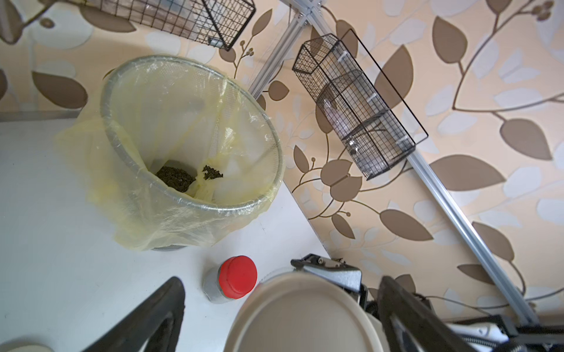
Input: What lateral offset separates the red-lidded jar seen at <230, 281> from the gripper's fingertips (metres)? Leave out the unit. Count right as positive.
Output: -0.093
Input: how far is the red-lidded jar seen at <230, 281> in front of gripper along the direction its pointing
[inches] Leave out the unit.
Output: 6.9
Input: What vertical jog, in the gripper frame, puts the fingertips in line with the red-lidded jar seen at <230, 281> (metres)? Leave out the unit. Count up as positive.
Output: -0.232
